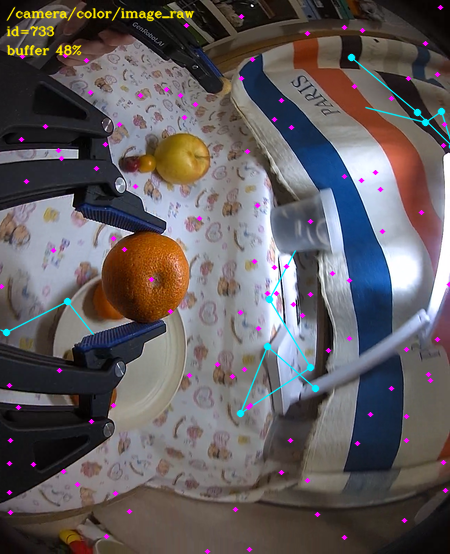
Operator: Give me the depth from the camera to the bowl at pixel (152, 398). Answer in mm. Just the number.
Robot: 248
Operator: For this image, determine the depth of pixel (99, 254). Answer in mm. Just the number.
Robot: 221
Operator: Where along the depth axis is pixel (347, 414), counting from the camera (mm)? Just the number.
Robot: 180
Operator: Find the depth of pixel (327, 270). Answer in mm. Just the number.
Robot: 292
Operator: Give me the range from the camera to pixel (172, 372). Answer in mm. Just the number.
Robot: 282
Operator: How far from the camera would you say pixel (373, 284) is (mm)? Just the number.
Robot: 240
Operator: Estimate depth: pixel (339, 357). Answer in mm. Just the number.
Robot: 291
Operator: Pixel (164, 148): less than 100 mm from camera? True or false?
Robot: false
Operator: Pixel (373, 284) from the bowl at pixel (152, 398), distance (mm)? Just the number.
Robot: 346
